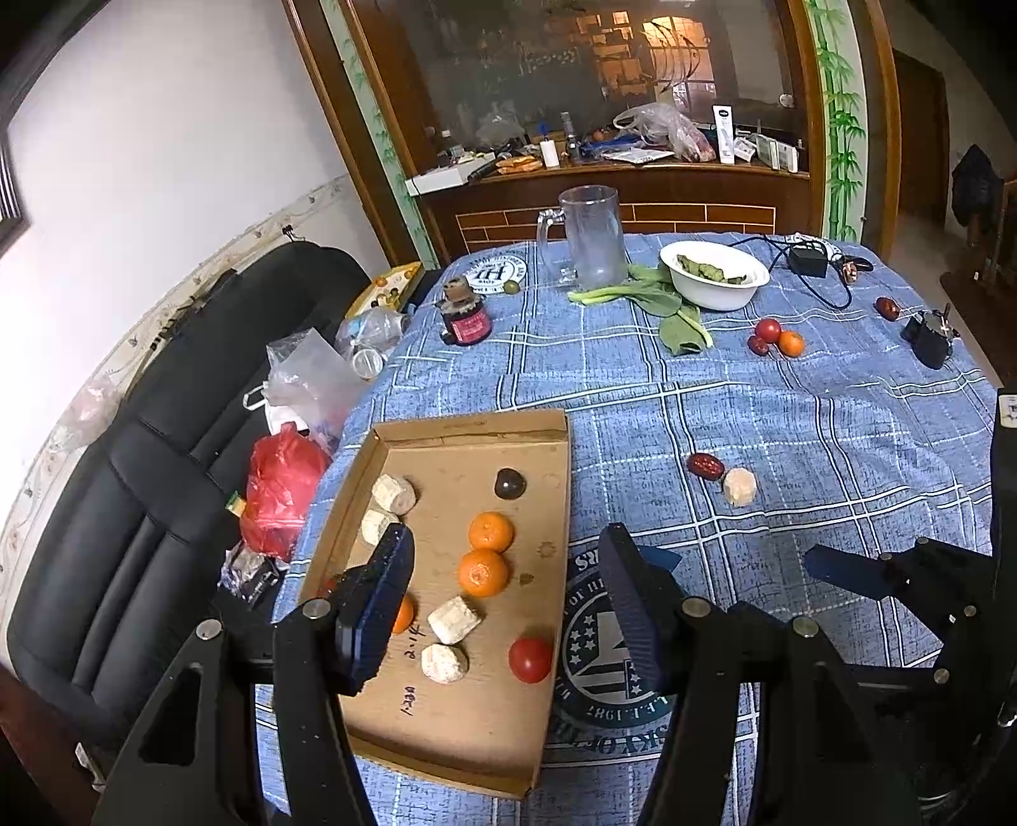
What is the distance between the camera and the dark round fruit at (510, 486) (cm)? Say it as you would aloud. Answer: Thirty-two centimetres.
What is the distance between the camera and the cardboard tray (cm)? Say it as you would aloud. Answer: Twenty centimetres.
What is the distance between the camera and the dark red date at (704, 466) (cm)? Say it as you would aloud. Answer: Twenty-nine centimetres.
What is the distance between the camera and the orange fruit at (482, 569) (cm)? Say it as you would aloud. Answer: Twenty-six centimetres.
